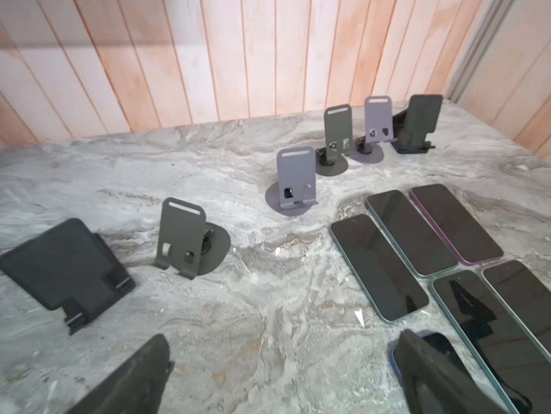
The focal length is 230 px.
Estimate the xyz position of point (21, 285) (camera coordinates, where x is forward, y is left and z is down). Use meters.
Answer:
(0.219, 0.233, 0.068)

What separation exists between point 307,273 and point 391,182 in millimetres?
252

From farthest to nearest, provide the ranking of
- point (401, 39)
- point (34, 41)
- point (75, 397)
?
point (401, 39)
point (34, 41)
point (75, 397)

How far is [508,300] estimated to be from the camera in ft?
0.91

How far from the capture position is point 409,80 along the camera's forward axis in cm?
63.5

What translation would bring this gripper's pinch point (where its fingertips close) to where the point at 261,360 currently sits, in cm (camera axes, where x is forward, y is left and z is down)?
(14.8, 1.8, 9.9)

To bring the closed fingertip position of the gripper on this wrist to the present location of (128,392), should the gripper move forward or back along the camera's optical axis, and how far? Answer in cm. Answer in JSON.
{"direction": "back", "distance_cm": 2.3}

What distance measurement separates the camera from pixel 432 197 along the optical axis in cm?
39.8

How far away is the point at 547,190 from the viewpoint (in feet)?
1.41

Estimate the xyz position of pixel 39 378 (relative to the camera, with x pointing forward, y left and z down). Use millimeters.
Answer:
(233, 234, 159)

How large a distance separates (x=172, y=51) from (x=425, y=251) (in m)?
0.56

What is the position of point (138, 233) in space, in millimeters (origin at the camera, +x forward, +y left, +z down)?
(349, 201, 37)

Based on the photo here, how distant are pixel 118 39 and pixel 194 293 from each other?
1.469ft

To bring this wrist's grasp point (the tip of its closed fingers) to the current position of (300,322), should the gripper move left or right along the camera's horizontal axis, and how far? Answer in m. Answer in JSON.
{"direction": "right", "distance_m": 0.026}

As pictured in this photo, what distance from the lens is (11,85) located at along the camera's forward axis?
1.411 feet

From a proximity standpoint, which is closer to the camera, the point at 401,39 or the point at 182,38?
the point at 182,38

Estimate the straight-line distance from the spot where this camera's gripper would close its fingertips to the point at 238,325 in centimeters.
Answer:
19.2

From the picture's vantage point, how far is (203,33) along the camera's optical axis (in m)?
0.46

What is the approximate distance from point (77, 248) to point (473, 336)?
0.44 meters

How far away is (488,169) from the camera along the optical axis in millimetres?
468

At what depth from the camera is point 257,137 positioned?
522mm

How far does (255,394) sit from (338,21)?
631 millimetres

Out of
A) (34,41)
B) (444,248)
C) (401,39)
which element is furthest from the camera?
(401,39)

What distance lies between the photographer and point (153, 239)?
0.34m

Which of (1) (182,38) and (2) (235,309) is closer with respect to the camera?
(2) (235,309)

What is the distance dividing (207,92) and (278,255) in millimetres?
394

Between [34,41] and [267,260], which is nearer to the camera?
[267,260]
